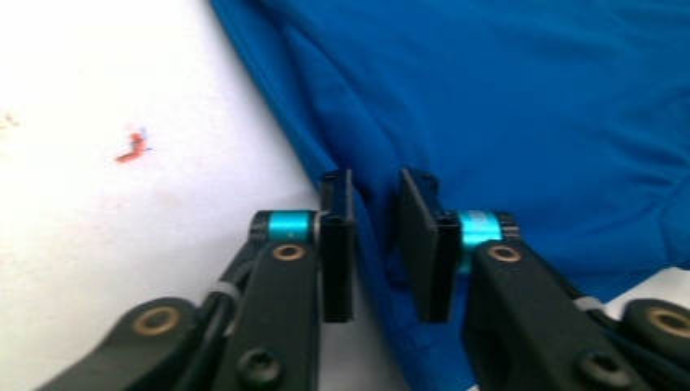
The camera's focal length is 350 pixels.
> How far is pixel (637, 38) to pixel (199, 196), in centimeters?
23.9 cm.
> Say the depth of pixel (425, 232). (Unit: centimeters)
8.2 cm.
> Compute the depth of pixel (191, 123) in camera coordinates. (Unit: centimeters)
12.1 cm.
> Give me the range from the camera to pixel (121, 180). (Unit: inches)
4.2 in.
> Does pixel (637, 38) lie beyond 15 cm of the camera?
Yes.
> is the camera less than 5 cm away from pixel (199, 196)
No.
